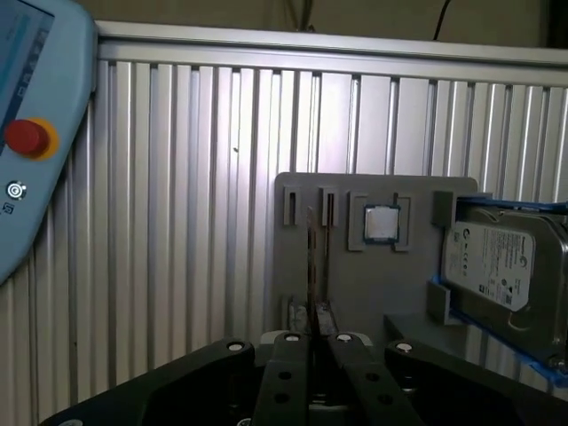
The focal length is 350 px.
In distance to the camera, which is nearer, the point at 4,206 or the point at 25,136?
the point at 25,136

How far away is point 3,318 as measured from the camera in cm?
35.2

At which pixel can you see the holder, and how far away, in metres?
(355,284), 0.356 metres

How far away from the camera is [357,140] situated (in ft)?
1.153

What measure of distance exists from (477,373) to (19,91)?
384 millimetres

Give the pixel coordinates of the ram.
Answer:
[309,266]

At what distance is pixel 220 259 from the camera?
35.6 centimetres

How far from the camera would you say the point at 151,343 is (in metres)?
0.361

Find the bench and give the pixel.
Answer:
(177,222)

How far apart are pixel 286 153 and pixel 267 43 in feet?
0.352

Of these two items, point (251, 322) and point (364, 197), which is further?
point (251, 322)

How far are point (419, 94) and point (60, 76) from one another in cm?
33.4

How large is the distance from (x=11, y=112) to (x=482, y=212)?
41.3 cm

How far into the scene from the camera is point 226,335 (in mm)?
363

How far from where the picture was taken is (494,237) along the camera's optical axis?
27.4 centimetres

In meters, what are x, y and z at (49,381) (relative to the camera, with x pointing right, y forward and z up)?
(-0.245, 0.361, -0.171)

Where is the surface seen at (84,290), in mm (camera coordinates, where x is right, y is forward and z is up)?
(-203, 353, -75)

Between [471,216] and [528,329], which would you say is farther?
[471,216]

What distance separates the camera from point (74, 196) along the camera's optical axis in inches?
13.62

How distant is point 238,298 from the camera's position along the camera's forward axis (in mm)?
361
